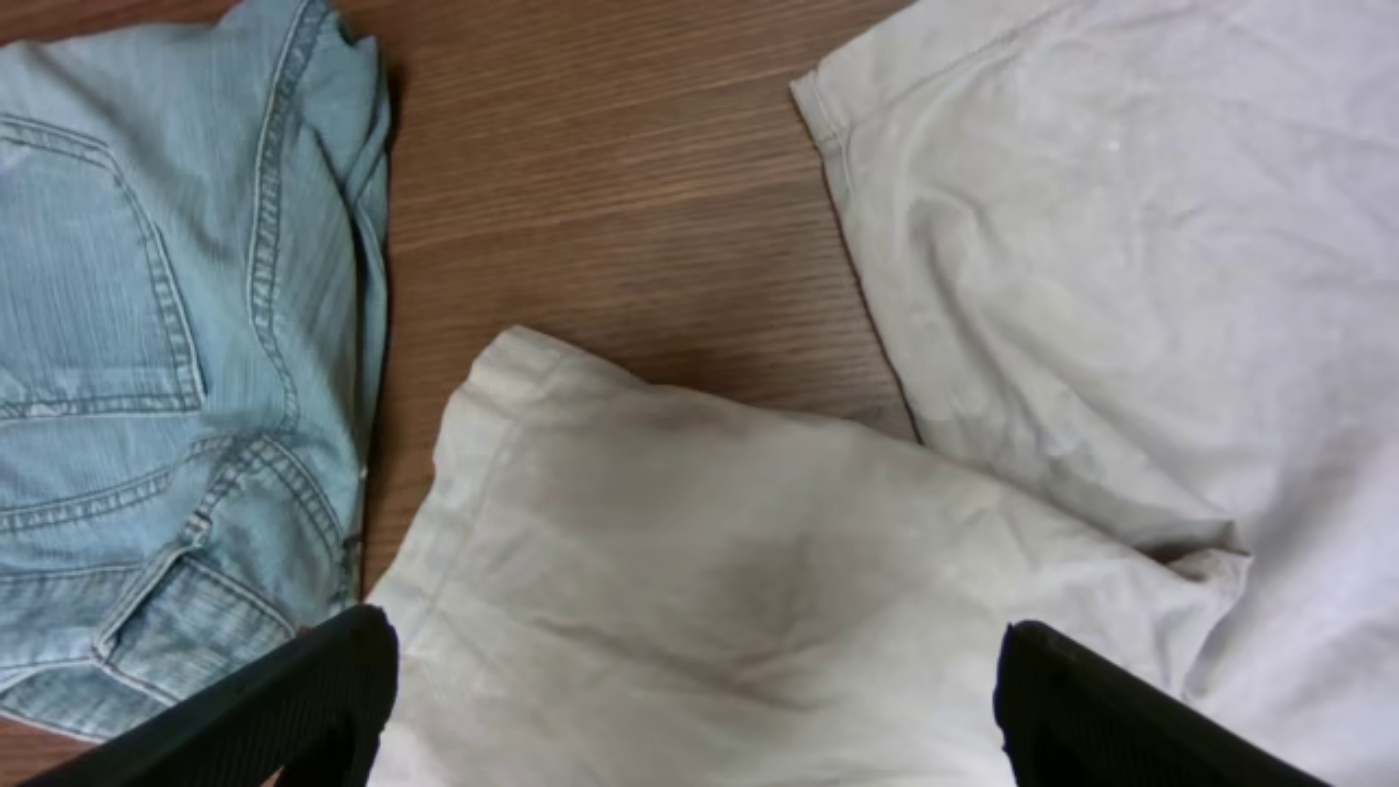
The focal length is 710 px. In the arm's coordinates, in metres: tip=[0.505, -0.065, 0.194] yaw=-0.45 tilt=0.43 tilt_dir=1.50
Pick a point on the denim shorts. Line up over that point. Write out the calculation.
Denim shorts: pixel (197, 165)
Going straight down, the gripper lands at: (780, 454)
Error right in the image ≈ -0.219 m
Error up in the image ≈ 0.109 m
Image right, in the arm's axes = (cos(yaw), sin(yaw)) = (cos(-0.45), sin(-0.45)) = (0.900, -0.435)
Image up, in the arm's axes = (-sin(yaw), cos(yaw)) = (0.435, 0.900)
Move = error right × image right + error up × image up = -0.219 × (0.900, -0.435) + 0.109 × (0.435, 0.900) = (-0.150, 0.193) m
Goal = tip + move = (0.505, -0.065) + (-0.150, 0.193) = (0.355, 0.128) m
Distance to move = √((-0.150)² + 0.193²) = 0.244 m
Lined up before moving (within 0.02 m)? 0.244 ≥ 0.02, so no
